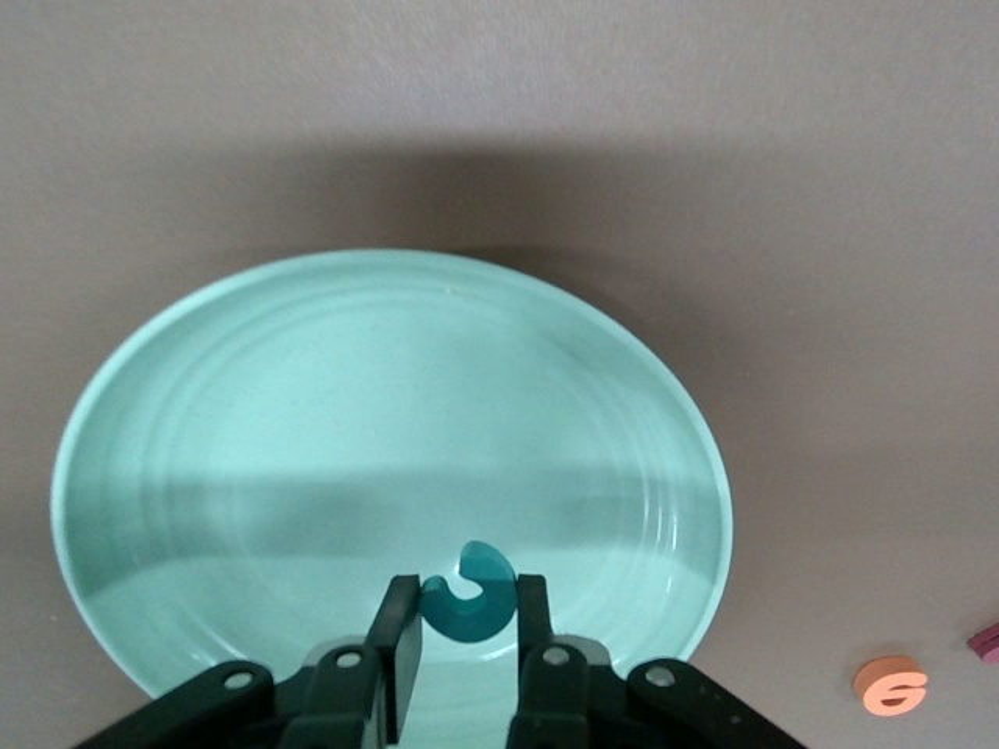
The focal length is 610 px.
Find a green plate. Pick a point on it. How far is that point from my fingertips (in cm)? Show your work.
Where the fingertips would meet: at (466, 610), depth ≈ 16.4 cm
Green plate: at (328, 420), depth ≈ 18.0 cm
Forward = object depth − fingertip depth = 18.0 − 16.4 = 1.6 cm
Right of the fingertips ≈ -4.2 cm
Down from the fingertips ≈ -5.1 cm
Total distance = √(forward² + right² + down²) = √(1.6² + (-4.2)² + (-5.1)²) = 6.8 cm
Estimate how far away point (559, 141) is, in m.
0.157
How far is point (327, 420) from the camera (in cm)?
18.0
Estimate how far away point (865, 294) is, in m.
0.178
